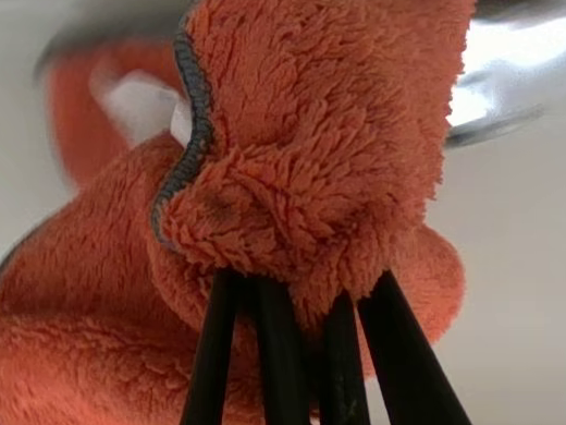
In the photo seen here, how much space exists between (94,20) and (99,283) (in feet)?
0.450

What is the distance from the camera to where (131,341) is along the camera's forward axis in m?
0.133

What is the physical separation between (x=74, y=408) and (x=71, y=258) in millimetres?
30

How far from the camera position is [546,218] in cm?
27.9

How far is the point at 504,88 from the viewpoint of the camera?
266 mm

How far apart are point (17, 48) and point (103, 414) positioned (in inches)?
6.19

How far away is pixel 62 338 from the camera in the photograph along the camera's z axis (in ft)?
0.446

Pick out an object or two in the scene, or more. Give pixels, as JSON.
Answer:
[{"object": "towel", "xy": [231, 219]}]

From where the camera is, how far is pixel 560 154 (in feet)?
0.897

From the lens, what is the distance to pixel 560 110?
270 millimetres

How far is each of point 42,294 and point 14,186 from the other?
0.403ft

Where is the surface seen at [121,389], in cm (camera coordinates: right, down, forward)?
(-3.1, 3.4, 13.2)

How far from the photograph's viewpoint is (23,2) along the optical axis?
0.243 m

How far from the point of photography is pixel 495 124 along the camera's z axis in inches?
10.66

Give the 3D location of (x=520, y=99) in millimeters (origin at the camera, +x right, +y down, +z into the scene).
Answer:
(86, -40, 268)
